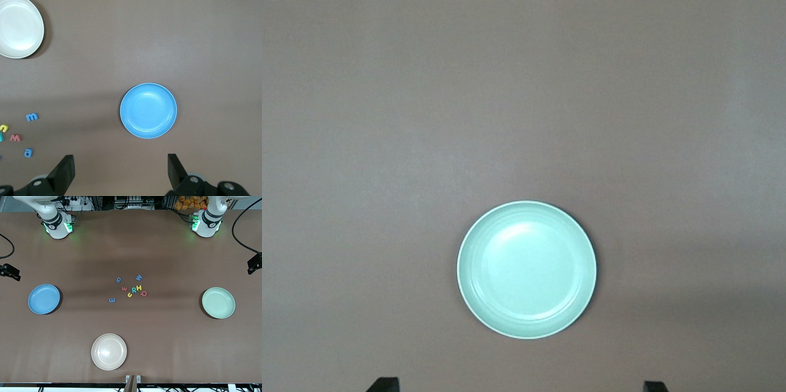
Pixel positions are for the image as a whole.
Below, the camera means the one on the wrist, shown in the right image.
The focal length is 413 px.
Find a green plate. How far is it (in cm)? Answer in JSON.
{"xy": [528, 268], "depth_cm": 60.6}
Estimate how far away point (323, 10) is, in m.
0.59
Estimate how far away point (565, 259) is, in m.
0.60
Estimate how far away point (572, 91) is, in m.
0.59
